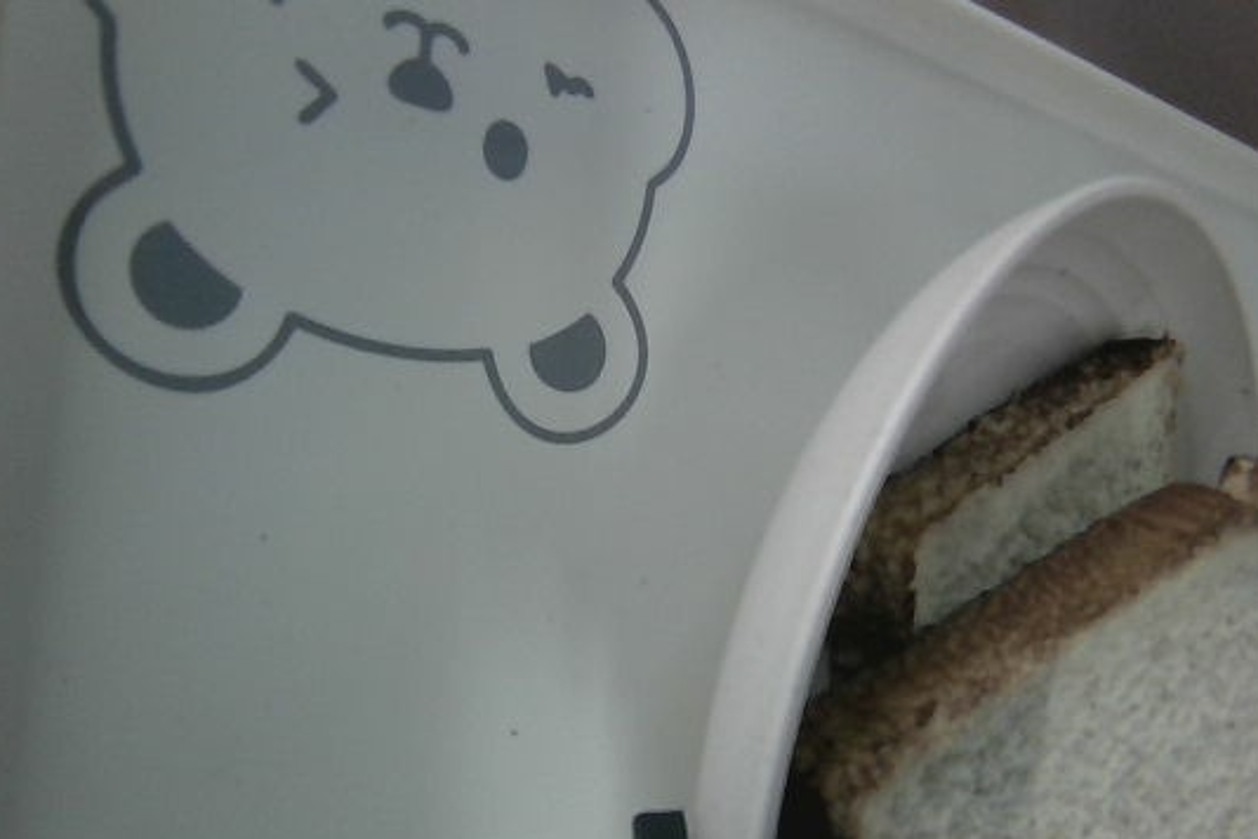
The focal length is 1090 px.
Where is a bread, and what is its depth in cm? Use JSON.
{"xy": [1075, 448], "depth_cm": 20.6}
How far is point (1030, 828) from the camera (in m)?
0.181
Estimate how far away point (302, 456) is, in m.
0.178
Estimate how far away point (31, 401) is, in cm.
15.8
